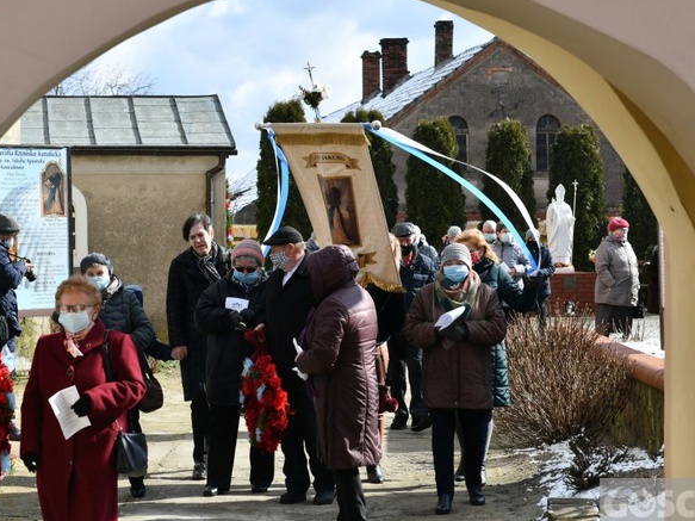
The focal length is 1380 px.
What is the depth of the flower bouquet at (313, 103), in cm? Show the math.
Edge pixels: (315, 85), (315, 121)
Physical span ≈ 32.9 cm
Span in pixels = 121 − 85 = 36 px
Distance = focal length × physical span ÷ span in pixels = 1380 × 32.9 ÷ 36 = 1261.2 cm
